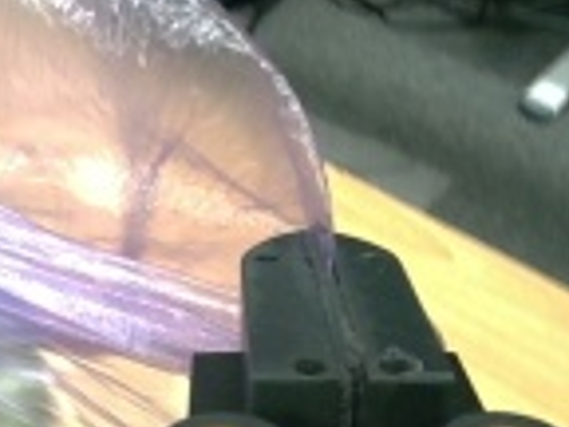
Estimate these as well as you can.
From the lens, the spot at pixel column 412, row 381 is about 0.08 m away.
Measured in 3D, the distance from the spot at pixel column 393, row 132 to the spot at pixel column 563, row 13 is 0.64 m.
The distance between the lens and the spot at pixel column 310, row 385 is 0.08 m.
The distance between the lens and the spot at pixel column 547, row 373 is 0.37 m.
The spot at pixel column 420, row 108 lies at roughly 1.65 m from the camera.
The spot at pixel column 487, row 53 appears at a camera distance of 1.83 m.
